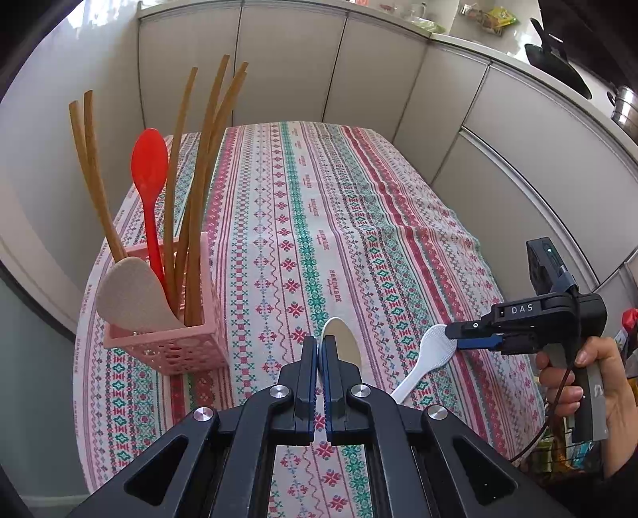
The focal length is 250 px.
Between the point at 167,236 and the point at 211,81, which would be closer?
the point at 167,236

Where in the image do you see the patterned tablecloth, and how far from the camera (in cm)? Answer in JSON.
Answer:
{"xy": [319, 200], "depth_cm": 37.5}

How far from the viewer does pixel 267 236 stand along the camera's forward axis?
1.016 ft

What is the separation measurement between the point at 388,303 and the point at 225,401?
8.19 inches

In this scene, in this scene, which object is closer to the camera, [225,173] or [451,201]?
[225,173]

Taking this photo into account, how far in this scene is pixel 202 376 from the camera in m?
0.198

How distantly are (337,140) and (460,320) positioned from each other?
1.536ft

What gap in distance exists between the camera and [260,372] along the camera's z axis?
0.213 meters

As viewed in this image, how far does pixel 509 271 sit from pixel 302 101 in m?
1.046

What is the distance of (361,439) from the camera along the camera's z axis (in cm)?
6.8

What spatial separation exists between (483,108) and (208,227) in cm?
94.2

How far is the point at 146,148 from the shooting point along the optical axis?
10.7 centimetres

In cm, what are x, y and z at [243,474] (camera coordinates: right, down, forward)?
(-1.8, 4.7, 4.3)

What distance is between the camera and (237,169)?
1.266ft

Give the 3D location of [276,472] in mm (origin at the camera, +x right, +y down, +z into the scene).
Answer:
(-39, 167, 163)

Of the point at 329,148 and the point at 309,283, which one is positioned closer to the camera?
the point at 309,283

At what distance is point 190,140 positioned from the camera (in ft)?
1.412

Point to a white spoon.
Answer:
[343, 342]

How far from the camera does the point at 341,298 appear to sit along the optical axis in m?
0.276
